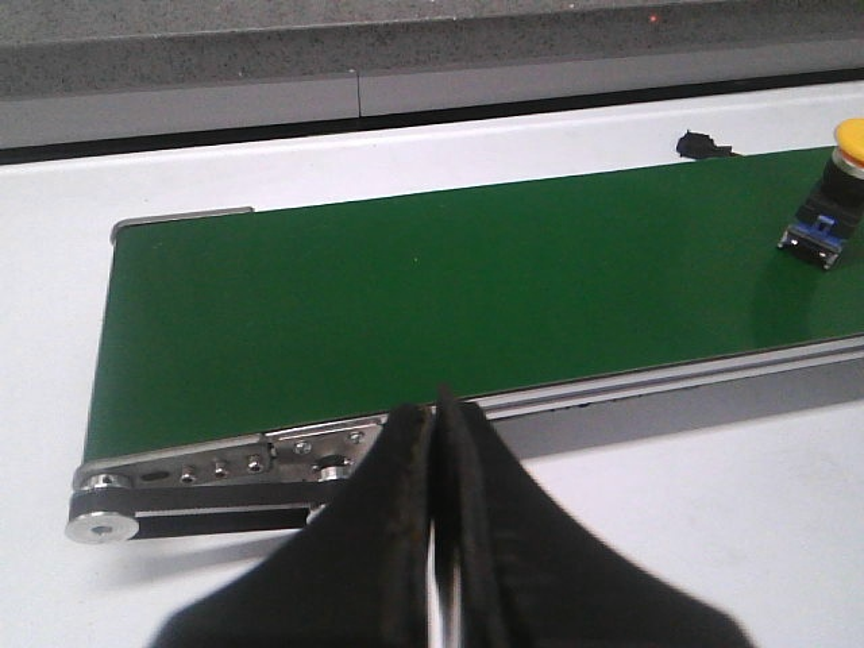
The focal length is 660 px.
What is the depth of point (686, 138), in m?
0.550
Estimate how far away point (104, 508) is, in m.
0.267
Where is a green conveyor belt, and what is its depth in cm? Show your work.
Location: (253, 323)
Edge pixels: (101, 345), (779, 234)
Apparent size = √((779 − 101)² + (345 − 234)²) = 687 px
Actual size ≈ 37.4 cm
Distance = focal length × actual size ÷ apparent size = 660 × 37.4 ÷ 687 = 35.9 cm
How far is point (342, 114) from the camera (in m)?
0.554
